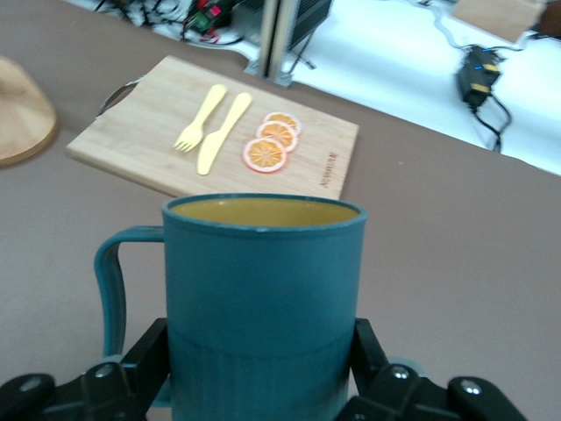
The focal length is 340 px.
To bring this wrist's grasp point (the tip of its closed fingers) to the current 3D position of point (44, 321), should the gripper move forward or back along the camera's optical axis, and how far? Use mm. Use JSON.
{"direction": "forward", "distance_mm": 136}

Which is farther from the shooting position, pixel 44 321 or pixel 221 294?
pixel 44 321

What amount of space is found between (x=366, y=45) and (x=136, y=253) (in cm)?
68.0

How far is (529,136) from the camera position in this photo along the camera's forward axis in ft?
2.173

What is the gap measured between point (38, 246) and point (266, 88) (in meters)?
0.400

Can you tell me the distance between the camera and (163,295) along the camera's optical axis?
0.335m

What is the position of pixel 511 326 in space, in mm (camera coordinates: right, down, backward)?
(264, 130, -389)

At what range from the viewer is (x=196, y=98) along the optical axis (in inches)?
19.45

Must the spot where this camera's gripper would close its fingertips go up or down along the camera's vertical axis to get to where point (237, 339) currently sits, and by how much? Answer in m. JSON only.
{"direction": "up", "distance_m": 0.021}

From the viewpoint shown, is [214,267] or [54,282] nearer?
[214,267]

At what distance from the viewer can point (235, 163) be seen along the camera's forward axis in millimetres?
433

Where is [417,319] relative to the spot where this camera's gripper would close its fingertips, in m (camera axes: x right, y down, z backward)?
(0.158, 0.054, -0.208)

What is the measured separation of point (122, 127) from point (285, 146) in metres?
0.212

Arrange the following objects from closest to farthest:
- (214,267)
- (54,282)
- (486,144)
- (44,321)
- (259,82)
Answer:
(214,267)
(44,321)
(54,282)
(259,82)
(486,144)

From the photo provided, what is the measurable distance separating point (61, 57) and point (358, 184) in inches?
19.31

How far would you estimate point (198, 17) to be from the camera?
63.7 cm

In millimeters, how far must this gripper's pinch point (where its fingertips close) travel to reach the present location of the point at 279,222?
59

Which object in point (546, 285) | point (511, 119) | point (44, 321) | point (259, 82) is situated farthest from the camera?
point (511, 119)

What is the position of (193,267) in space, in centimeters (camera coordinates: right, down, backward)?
(-2.9, 1.7, -11.0)

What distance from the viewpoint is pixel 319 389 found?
0.405 feet

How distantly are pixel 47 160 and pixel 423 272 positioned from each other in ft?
1.547

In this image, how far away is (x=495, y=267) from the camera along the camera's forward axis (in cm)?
43.7

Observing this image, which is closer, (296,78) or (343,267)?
(343,267)

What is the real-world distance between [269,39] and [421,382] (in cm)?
53.4

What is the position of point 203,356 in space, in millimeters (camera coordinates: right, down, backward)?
(-27, 49, -116)

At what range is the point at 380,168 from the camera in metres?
0.506

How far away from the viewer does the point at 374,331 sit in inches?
13.97
